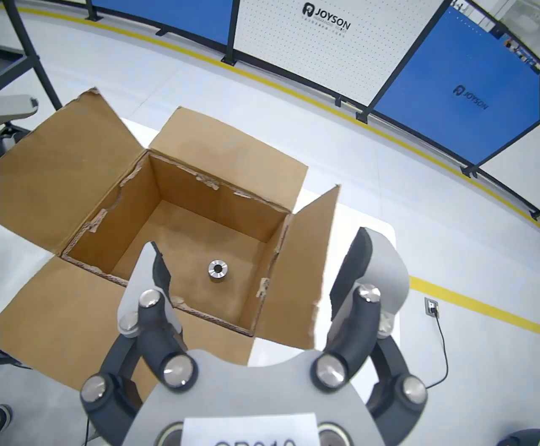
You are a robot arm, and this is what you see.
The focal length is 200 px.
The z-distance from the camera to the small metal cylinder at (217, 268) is 0.459 m.
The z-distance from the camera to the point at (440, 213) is 1.859 m.
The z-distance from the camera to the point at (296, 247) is 0.323 m.
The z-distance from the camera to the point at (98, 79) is 1.436 m.
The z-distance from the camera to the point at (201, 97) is 1.654 m.
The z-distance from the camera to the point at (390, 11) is 1.391 m.
